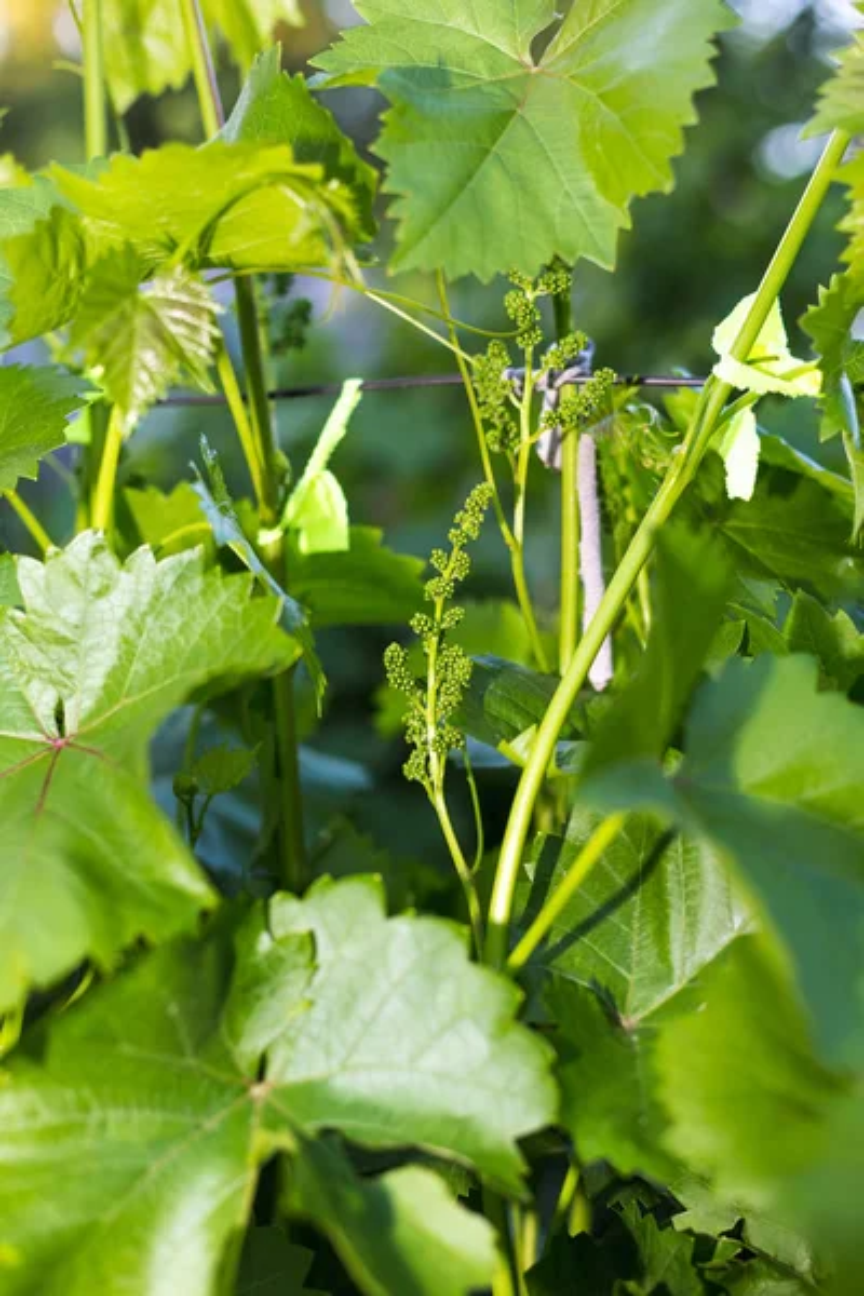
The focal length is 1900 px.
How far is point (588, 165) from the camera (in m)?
0.63
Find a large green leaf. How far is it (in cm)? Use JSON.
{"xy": [623, 973], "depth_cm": 61.7}
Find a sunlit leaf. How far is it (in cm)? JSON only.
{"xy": [145, 331], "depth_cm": 57.7}
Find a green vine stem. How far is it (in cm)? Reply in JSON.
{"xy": [642, 554], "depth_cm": 61.8}
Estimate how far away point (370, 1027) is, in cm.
55.6
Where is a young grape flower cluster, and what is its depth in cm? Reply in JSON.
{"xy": [439, 655], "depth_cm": 65.9}
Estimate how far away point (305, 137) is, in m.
0.67
